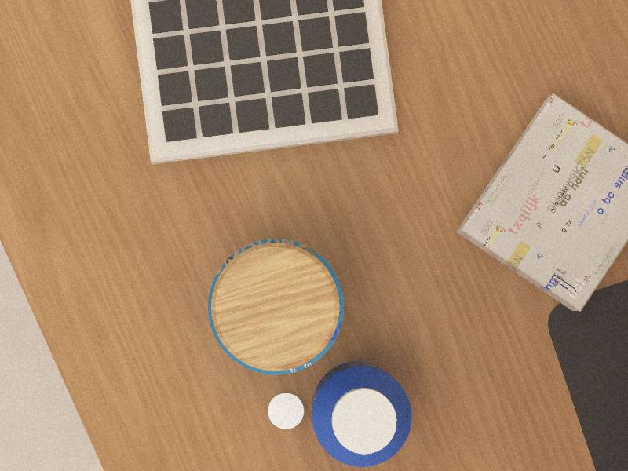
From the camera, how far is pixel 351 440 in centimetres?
75.3

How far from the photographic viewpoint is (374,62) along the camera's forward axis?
844mm

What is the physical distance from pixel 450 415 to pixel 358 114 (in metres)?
0.165

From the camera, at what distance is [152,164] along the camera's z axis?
85.3 cm

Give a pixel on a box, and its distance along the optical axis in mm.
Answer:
[556, 204], 827 mm

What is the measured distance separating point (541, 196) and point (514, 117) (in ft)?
0.175

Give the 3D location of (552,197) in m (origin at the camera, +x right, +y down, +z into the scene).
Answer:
(0.122, -0.019, 0.827)

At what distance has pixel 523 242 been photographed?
32.51 inches

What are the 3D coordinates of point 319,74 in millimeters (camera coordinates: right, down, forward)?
(3, -84, 840)

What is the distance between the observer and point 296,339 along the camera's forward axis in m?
0.723

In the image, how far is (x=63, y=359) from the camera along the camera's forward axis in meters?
0.851

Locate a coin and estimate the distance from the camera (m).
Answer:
(286, 410), 0.849 m

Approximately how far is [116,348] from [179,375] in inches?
1.41

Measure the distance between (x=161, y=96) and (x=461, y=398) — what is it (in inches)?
8.76

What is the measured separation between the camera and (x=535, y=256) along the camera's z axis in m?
0.826

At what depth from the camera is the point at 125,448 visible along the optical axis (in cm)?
84.9
